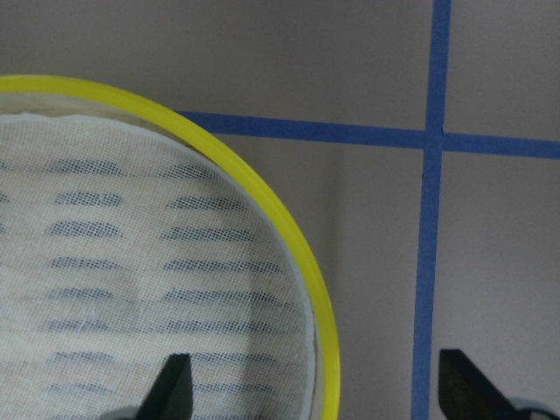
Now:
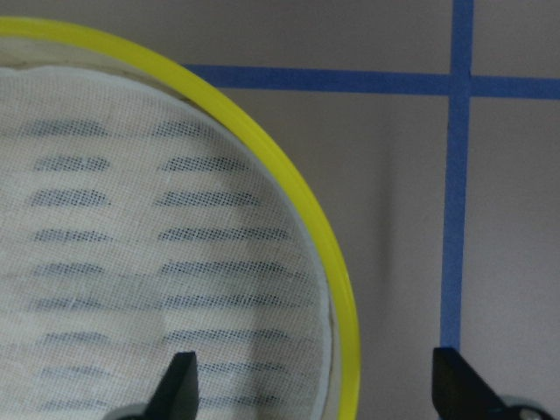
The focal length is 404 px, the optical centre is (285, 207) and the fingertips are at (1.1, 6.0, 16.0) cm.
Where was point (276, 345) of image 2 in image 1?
[265, 368]
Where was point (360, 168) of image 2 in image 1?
[345, 211]
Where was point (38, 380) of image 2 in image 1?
[45, 395]
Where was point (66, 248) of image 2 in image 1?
[80, 275]
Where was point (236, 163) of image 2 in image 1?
[236, 204]
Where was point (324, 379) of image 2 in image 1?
[308, 400]
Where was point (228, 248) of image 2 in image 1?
[226, 279]
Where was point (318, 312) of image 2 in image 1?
[304, 339]
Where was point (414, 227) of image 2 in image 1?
[391, 264]
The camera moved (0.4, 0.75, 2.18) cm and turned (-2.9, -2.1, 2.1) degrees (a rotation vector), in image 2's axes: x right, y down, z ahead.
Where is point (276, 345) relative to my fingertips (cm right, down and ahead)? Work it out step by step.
Match in image 1: (265, 368)
Lens distortion: small
Corrected for the turn = (265, 368) rotated by (2.9, 2.1, -2.1) degrees = (285, 345)
Parallax in x = 285 - 276 = 9 px, too small to triangulate
Depth ≈ 16.4 cm
Right of the camera = (x - centre x) * depth / focal length = (276 - 285) * 16.4 / 404 = -0.4 cm
Down from the camera = (y - centre y) * depth / focal length = (345 - 207) * 16.4 / 404 = 5.6 cm
From the fingertips = (right, down, depth) - fingertips = (-0.4, 5.6, 16.4) - (1.1, 6.0, 16.0) = (-1.5, -0.4, 0.4) cm
Between the fingers? yes
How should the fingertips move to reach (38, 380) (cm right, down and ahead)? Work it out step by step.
Match in image 1: (45, 395)
Lens distortion: small
Corrected for the turn = (45, 395) rotated by (2.9, 2.1, -2.1) degrees = (76, 375)
Parallax in x = 76 - 38 = 38 px
Pixels from centre = 76 - 285 = -209 px
Depth = (focal length * move right - pixels from centre * move ahead) / parallax = (404 * 0.4 - (-209) * 2.18) / 38 = (161.6 - (-455.62)) / 38 = 617.22 / 38 = 16.2 cm
Right of the camera = (x - centre x) * depth / focal length = (38 - 285) * 16.2 / 404 = -9.9 cm
Down from the camera = (y - centre y) * depth / focal length = (380 - 207) * 16.2 / 404 = 6.9 cm
From the fingertips = (right, down, depth) - fingertips = (-9.9, 6.9, 16.2) - (1.1, 6.0, 16.0) = (-11.0, 0.9, 0.2) cm
Between the fingers? no
